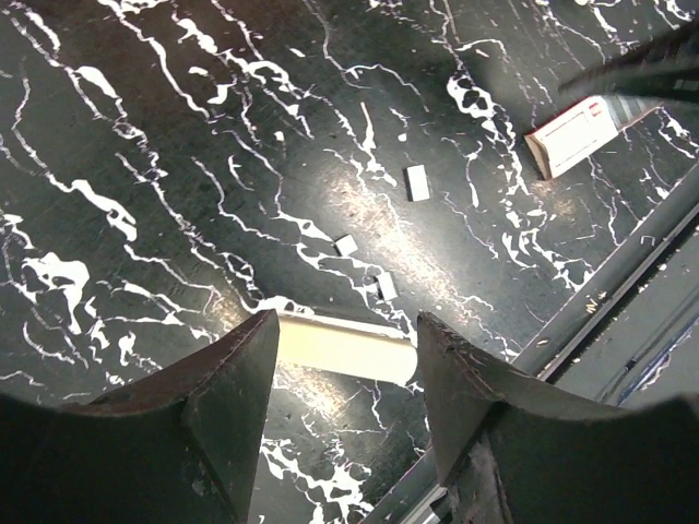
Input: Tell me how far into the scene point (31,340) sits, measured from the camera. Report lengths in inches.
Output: 11.1 in
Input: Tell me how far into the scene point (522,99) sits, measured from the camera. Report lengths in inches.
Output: 13.1 in
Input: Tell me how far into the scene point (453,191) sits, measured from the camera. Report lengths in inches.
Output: 13.0 in
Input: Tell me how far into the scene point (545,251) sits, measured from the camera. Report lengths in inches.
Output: 13.8 in
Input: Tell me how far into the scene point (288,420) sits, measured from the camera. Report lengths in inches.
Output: 12.7 in
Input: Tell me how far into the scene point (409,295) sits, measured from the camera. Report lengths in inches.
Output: 13.0 in
